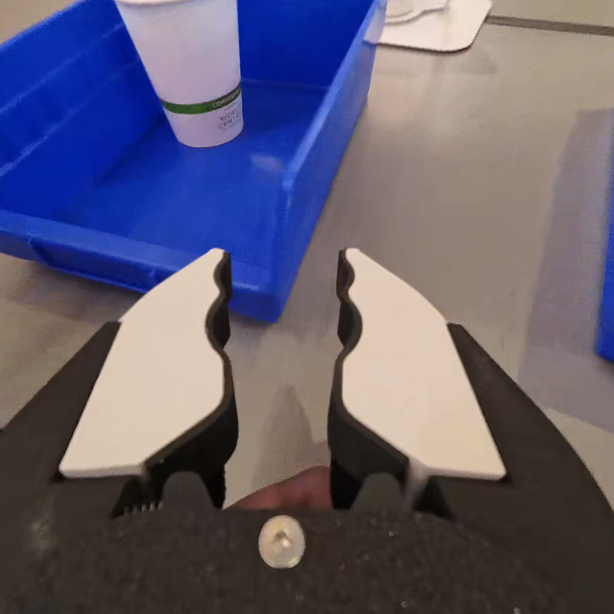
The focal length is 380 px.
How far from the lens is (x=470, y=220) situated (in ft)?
0.846

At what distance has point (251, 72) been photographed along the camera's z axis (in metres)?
0.364

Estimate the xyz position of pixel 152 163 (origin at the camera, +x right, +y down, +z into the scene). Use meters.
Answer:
(-0.131, -0.122, 0.301)

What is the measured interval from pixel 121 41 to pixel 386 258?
0.906ft

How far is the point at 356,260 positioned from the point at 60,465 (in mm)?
89

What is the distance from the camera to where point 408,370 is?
82mm

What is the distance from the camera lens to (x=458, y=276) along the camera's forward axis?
0.233 metres

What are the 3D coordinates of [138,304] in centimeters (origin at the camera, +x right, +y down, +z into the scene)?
(-4.4, -0.1, 9.5)

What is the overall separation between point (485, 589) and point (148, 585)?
0.133ft

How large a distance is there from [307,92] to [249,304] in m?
0.273

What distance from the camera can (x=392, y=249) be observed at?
24.6 centimetres

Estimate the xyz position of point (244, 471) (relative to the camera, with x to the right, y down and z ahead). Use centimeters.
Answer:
(-2.9, 7.3, 17.5)

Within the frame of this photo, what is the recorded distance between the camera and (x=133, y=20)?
22.7 cm

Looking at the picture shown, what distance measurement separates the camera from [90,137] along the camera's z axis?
0.899 ft

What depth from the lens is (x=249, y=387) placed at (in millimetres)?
196

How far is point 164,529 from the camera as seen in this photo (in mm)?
52

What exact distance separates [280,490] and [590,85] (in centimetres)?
43.1

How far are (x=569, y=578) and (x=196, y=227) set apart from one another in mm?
252
